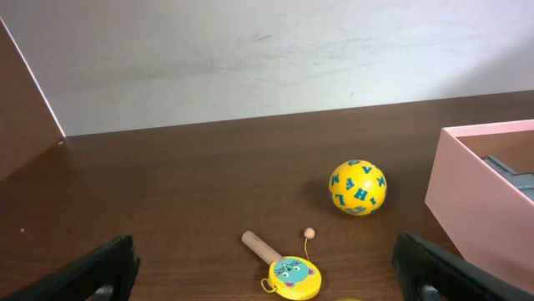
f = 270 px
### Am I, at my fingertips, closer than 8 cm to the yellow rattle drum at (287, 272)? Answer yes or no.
no

